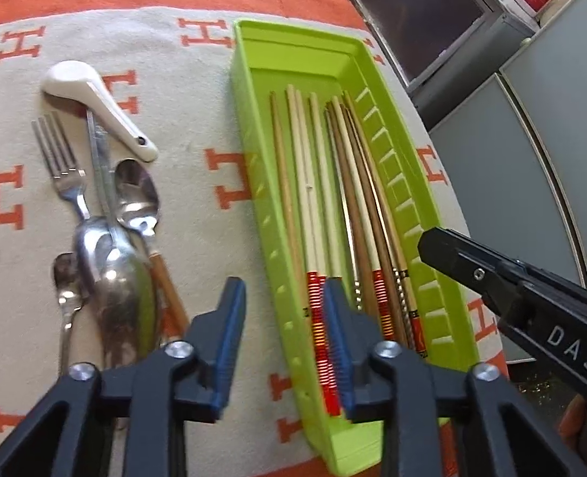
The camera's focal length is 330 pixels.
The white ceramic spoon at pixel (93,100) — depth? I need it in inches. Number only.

7.0

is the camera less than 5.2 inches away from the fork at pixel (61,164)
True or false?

false

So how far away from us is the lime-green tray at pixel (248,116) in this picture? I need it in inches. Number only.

7.8

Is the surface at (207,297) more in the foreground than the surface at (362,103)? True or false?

true

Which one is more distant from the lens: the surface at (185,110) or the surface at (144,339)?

surface at (185,110)

